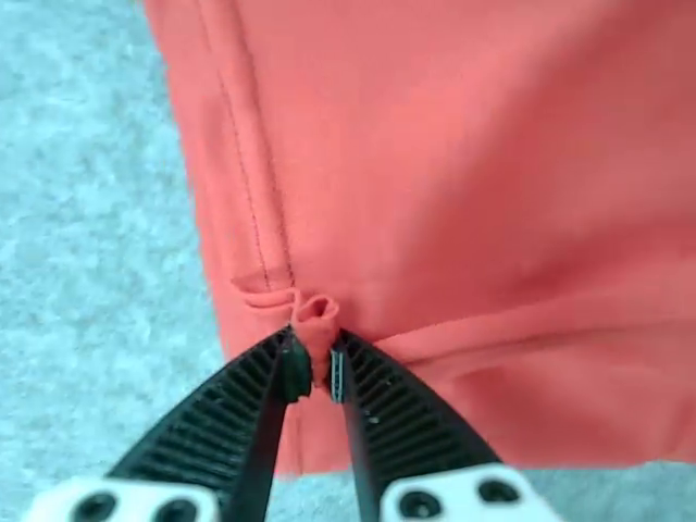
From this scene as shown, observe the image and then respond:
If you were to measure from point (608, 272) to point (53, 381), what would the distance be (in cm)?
16.7

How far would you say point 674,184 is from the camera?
0.121 metres

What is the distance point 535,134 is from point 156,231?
0.103m

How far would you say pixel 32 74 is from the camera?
0.124m

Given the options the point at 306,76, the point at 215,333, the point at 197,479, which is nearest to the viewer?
the point at 197,479

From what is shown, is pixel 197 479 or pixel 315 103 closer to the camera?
pixel 197 479

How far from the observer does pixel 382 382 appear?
0.104 m

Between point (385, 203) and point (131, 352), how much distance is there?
0.304 ft

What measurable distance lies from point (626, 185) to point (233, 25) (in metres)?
0.102

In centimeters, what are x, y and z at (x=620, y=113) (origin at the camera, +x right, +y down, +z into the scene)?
(6.8, -3.4, 11.9)

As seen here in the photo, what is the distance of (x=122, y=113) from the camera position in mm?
127

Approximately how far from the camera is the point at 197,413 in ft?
0.311

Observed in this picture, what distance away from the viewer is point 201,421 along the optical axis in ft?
0.307

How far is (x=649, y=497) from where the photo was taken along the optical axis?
0.176 meters

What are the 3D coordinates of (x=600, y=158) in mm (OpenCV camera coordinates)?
(65, -24, 122)

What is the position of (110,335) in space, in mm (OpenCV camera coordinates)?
(-70, 24, 153)

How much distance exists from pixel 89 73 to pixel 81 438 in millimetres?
119

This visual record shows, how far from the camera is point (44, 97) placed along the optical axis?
0.126m

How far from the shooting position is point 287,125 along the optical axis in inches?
4.79

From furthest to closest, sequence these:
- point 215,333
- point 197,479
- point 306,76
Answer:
point 215,333, point 306,76, point 197,479

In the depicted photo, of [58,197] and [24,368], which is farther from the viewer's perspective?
[24,368]

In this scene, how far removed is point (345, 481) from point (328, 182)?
109 mm

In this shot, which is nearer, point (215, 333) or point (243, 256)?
point (243, 256)
